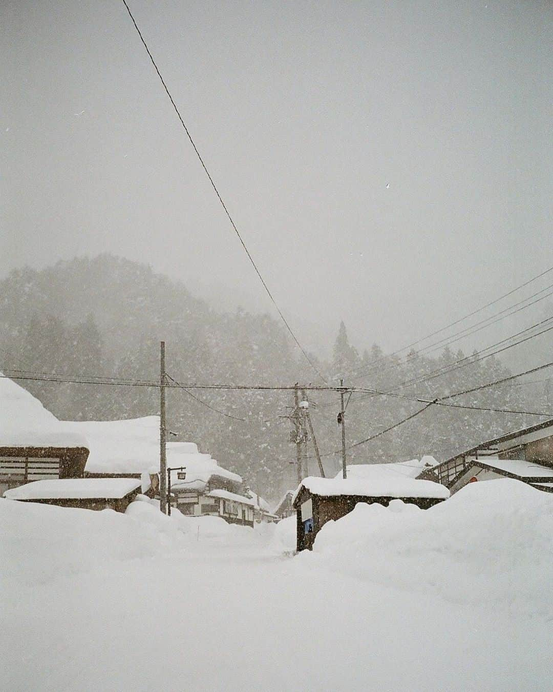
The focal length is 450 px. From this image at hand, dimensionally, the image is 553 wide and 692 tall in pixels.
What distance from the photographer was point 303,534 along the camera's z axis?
63.0ft

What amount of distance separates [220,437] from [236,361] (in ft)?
45.9

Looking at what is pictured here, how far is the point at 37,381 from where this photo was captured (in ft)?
172

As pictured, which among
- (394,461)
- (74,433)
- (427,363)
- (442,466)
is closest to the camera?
(74,433)

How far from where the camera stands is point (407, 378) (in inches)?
2808

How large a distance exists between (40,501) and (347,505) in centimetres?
1287

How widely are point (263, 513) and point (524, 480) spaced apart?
1717 inches

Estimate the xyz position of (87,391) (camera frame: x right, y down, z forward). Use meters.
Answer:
(-23.96, 5.75, 56.97)

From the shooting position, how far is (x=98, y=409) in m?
56.8

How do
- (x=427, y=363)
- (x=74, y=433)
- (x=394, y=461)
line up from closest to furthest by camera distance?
(x=74, y=433) < (x=394, y=461) < (x=427, y=363)

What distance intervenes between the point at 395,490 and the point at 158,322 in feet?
182

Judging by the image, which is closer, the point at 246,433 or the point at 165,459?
the point at 165,459

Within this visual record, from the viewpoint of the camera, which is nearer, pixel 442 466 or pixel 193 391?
pixel 442 466

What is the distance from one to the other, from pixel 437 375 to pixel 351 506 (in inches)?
2165

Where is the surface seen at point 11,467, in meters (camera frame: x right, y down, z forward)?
(-12.43, 5.68, 21.05)

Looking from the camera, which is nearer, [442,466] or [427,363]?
[442,466]

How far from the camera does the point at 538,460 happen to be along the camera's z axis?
80.2 feet

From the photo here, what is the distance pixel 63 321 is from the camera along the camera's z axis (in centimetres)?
5094

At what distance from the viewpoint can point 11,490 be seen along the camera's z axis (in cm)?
1898

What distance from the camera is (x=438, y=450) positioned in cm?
5797

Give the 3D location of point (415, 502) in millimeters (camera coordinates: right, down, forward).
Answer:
(5147, 5772, 16609)

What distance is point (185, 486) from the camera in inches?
1558

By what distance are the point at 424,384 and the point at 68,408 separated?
49.6 meters
